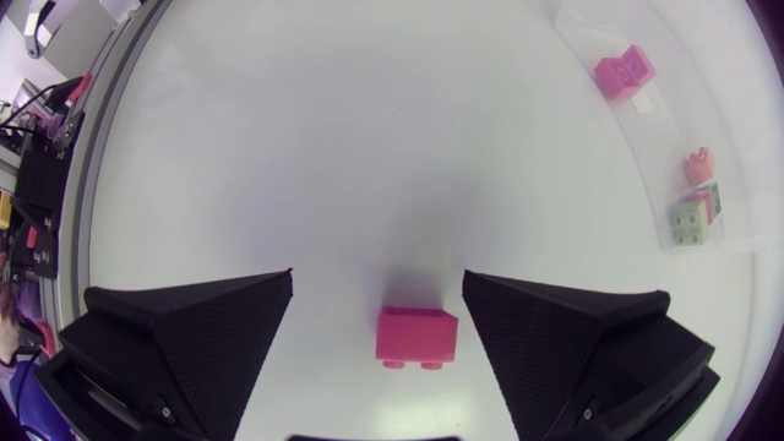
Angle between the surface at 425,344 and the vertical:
88°
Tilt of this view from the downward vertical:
11°
